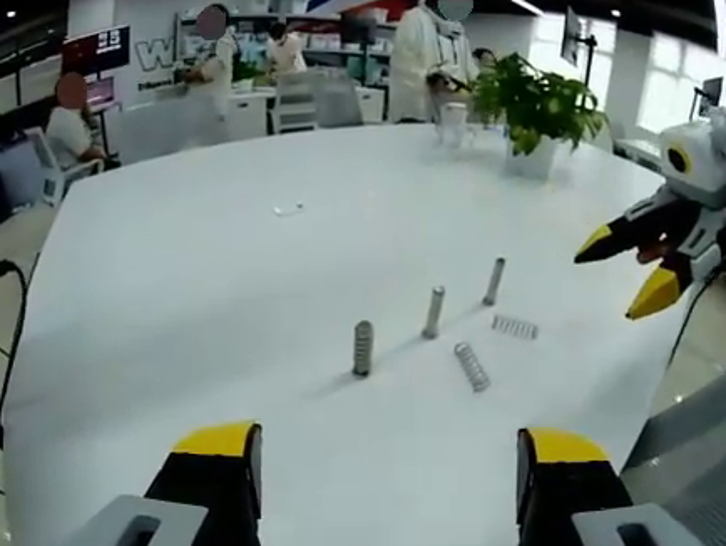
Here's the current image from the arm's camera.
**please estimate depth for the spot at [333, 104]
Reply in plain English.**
Approximately 256.7 centimeters.

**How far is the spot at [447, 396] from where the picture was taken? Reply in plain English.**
The depth is 28.7 centimeters.

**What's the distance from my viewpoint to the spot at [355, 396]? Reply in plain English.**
Roughly 28.6 centimeters.

